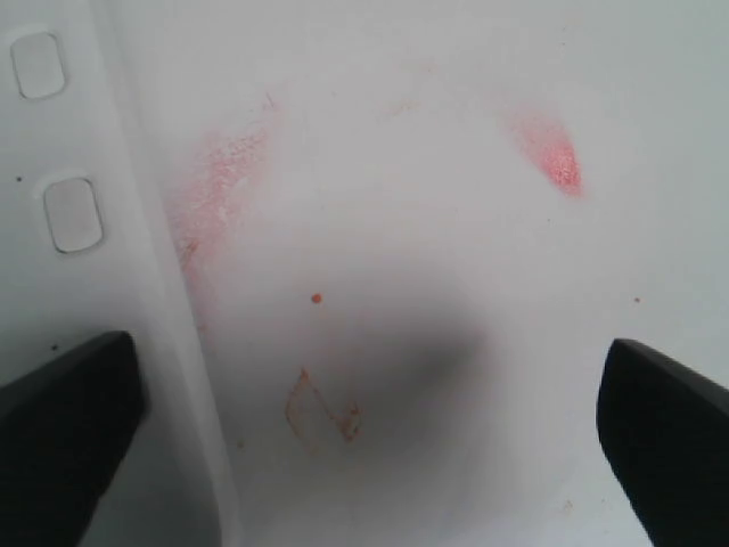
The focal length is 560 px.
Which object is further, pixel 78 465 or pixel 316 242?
pixel 316 242

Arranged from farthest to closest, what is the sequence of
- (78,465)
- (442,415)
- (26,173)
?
(442,415)
(26,173)
(78,465)

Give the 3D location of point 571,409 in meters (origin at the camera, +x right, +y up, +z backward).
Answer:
(0.056, -0.042, -0.153)

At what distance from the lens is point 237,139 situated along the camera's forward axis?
0.514ft

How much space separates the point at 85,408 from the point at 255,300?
0.054m

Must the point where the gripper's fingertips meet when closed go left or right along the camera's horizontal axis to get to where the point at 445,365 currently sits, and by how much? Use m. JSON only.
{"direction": "right", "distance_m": 0.021}

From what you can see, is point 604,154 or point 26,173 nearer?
point 26,173

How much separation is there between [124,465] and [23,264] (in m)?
0.049

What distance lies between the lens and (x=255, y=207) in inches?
6.04

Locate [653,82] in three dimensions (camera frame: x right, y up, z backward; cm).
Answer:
(8.8, 5.1, -17.2)

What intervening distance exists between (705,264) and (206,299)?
140mm

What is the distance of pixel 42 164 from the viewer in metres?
0.129

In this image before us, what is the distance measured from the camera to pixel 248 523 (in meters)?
0.138

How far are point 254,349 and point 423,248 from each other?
0.173 feet

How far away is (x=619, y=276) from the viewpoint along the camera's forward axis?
6.31 inches

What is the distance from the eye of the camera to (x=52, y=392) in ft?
0.301

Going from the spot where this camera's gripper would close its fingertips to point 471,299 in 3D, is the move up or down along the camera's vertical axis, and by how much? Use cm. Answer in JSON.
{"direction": "up", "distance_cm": 2.1}

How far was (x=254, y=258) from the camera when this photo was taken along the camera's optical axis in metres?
0.151

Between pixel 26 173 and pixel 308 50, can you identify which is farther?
pixel 308 50

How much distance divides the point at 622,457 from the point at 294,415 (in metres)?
0.076

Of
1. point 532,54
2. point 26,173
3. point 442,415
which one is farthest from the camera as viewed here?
point 532,54

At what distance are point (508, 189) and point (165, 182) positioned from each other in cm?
9.5

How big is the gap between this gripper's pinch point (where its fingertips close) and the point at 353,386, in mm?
27

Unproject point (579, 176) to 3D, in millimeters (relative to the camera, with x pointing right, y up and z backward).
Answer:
(63, 22, -165)

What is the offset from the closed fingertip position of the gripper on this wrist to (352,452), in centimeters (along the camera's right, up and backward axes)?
(-0.4, -1.8, -2.4)

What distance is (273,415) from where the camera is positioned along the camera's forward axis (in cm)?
14.3

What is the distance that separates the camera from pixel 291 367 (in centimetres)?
14.6
